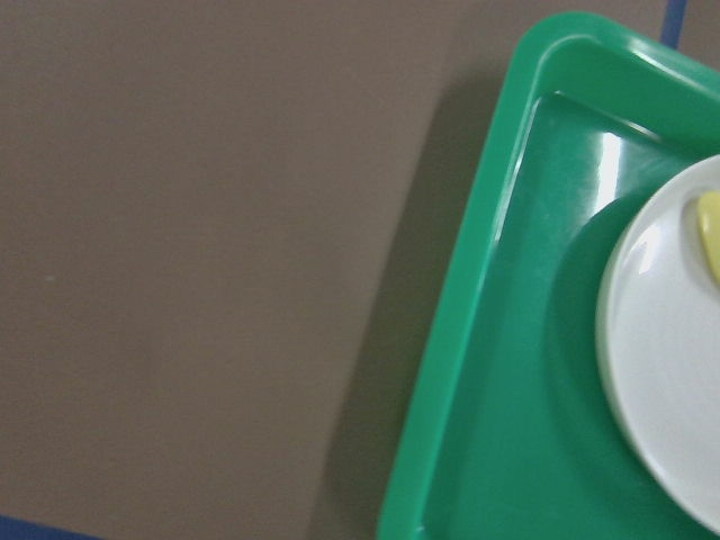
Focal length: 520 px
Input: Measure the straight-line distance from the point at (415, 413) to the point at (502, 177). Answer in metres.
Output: About 0.099 metres, straight-line.
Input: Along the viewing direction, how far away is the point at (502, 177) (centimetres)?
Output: Somewhere near 21.1 centimetres.
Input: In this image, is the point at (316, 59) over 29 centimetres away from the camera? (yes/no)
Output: No.
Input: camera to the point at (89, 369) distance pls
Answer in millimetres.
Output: It's 203 millimetres away.
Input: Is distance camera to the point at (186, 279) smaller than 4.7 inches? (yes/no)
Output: No.
